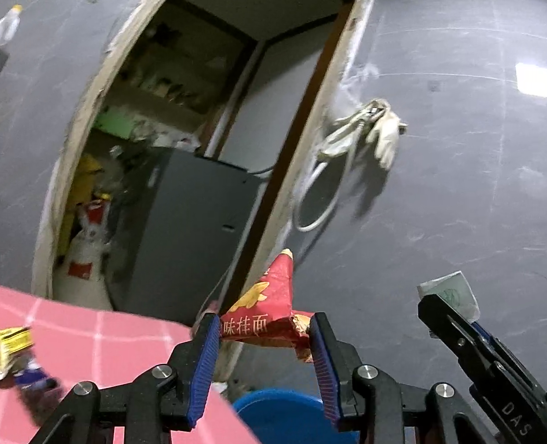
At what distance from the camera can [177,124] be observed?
1.84m

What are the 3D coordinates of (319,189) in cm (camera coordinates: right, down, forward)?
(16.7, -11.9, 97.1)

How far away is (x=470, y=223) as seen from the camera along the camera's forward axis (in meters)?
0.59

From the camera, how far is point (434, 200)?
68.5 centimetres

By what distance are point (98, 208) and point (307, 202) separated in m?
1.18

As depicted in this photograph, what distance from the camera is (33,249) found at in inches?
18.80

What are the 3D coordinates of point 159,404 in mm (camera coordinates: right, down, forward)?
(-32, 51, 58)

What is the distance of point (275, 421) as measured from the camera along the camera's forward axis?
0.45m

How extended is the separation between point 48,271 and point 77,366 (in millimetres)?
479

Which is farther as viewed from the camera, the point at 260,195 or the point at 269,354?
the point at 260,195

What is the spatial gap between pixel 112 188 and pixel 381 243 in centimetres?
147.8

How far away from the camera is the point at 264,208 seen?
3.329 ft

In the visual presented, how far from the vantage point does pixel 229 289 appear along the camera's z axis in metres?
1.03

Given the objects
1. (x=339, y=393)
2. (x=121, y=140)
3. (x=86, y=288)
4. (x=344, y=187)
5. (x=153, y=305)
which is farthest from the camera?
(x=121, y=140)

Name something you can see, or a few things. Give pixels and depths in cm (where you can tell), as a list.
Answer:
- yellow wrapper (9, 342)
- grey wall (480, 201): 57.6 cm
- crumpled purple wrapper (34, 384)

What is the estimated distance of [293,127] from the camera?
1.02 m

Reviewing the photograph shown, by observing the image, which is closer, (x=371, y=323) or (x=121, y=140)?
(x=371, y=323)

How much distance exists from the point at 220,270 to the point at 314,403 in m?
0.92
